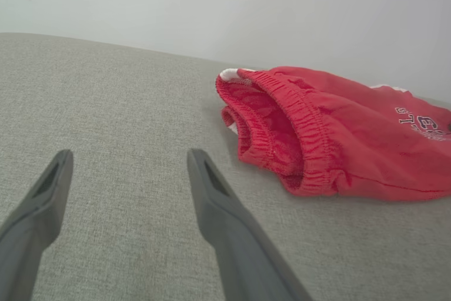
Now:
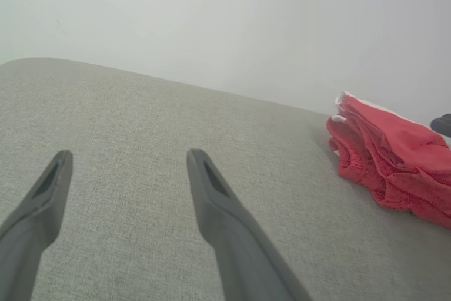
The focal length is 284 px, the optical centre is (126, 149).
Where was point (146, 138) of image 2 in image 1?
[127, 131]
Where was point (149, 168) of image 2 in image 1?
[131, 173]
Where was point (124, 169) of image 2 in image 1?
[99, 178]
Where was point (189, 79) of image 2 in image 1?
[178, 47]
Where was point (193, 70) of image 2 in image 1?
[182, 36]
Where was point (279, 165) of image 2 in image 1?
hidden
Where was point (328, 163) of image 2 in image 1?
hidden
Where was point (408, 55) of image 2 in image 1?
[426, 6]
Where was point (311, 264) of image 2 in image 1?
[347, 294]
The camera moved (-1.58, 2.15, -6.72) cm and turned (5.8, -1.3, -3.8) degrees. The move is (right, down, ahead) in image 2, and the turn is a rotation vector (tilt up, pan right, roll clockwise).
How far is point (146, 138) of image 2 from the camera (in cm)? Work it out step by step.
Match in image 1: (127, 131)
Lens distortion: small
Corrected for the turn = (127, 131) rotated by (-5.8, 1.3, 3.8) degrees = (134, 160)
Shift in y = 160 - 138 = 22 px
Pixels from centre = 160 - 149 = 11 px
Depth = (focal length · move down - pixels from centre · move ahead) / shift = (284 · 2.15 - 11 · (-6.72)) / 22 = (610.6 - (-73.92)) / 22 = 684.52 / 22 = 31.1 cm
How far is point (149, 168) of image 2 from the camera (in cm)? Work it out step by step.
Match in image 1: (131, 173)
Lens distortion: small
Corrected for the turn = (131, 173) rotated by (-5.8, 1.3, 3.8) degrees = (135, 203)
Shift in y = 203 - 168 = 35 px
Pixels from centre = 203 - 149 = 54 px
Depth = (focal length · move down - pixels from centre · move ahead) / shift = (284 · 2.15 - 54 · (-6.72)) / 35 = (610.6 - (-362.88)) / 35 = 973.48 / 35 = 27.8 cm
